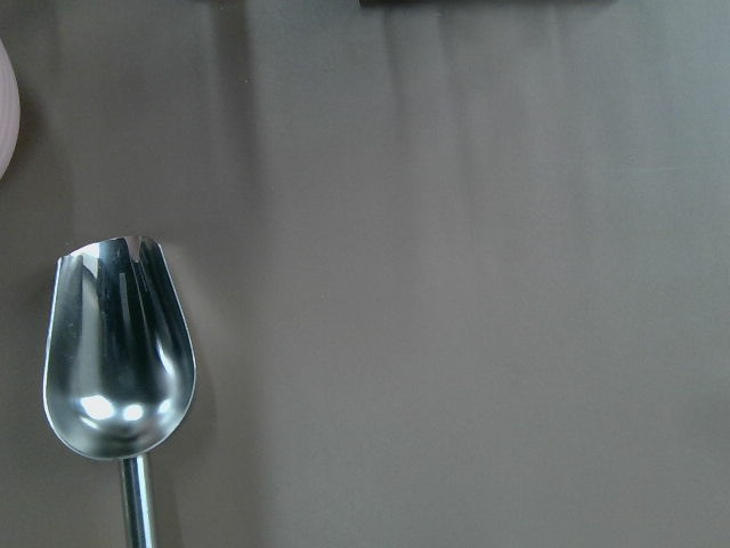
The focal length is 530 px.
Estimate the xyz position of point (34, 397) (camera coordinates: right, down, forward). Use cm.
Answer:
(-23.7, 9.0, 37.6)

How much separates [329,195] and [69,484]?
27.8 cm

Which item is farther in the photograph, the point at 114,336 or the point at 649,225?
the point at 649,225

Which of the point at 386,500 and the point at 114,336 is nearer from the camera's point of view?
the point at 114,336

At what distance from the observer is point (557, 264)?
38.8cm

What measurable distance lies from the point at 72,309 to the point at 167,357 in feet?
0.236

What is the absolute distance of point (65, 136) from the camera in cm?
37.9

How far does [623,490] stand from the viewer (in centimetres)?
38.6

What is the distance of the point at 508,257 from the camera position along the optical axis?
15.24 inches

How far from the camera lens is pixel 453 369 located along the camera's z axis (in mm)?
385

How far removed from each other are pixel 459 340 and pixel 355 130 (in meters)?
0.171

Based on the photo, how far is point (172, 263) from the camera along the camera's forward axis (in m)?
0.380

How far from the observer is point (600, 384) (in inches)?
15.25

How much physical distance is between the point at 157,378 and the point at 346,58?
261 mm

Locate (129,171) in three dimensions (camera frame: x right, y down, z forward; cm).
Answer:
(-17.1, -7.2, 38.0)

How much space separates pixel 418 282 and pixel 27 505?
0.321 meters

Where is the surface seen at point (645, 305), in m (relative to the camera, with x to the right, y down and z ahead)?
(0.206, 0.024, 0.389)

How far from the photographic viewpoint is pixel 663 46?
394mm

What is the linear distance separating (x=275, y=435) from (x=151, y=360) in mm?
102

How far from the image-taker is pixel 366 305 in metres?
0.384
